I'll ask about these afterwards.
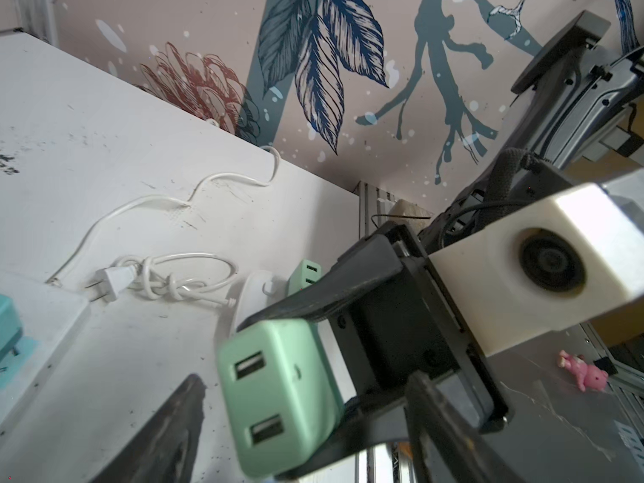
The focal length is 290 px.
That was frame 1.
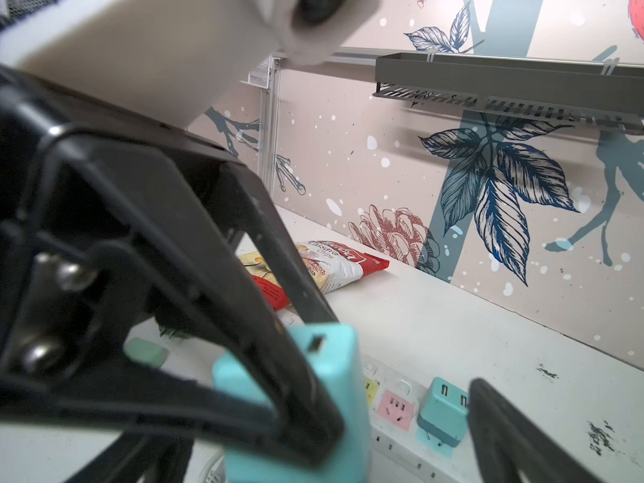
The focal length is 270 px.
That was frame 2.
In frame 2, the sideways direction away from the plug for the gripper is left.
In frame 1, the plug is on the left.
